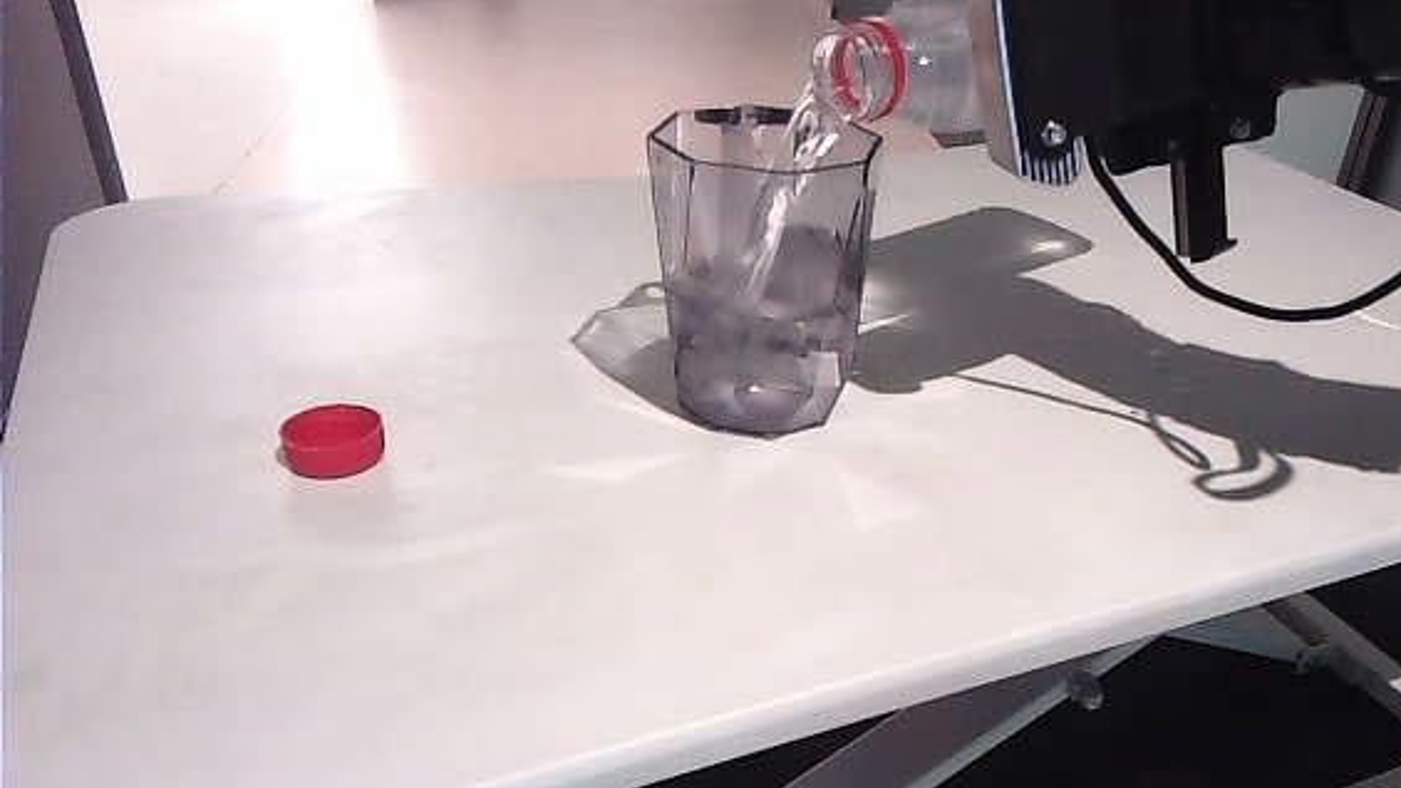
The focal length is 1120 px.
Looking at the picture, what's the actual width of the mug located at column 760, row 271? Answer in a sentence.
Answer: The mug located at column 760, row 271 measures 2.9 inches across.
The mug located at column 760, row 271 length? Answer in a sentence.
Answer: The length of the mug located at column 760, row 271 is about 4.8 inches.
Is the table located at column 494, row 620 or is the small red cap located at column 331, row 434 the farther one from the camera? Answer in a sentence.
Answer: Of the table located at column 494, row 620 and the small red cap located at column 331, row 434, the one sitting further away is the small red cap.
